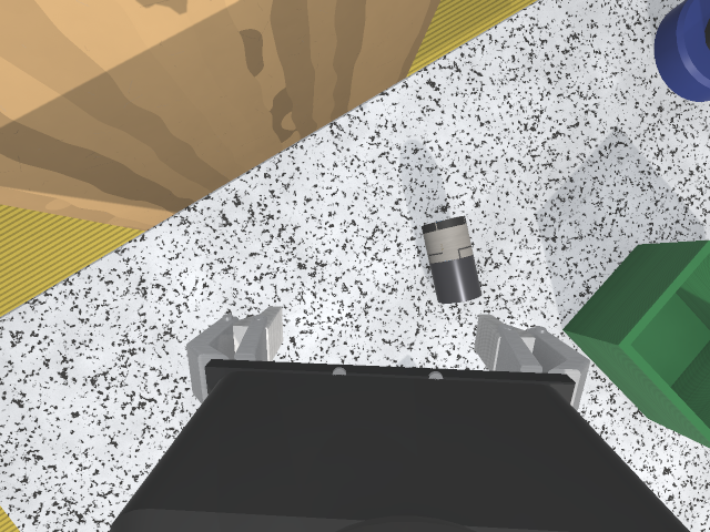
Estimate depth: the battery located at (452,261). (Unit: millimeters) No need to be exact. Digits only. Answer: 215
What's the length of the vector from the battery located at (452,261) to the tray located at (661,339)? (Unit: millimeters) No need to be exact. Digits only. Answer: 220
From this vantage point, how far off is the tray located at (661,339)? (Unit: millimeters) No need to be exact. Digits only. Answer: 266
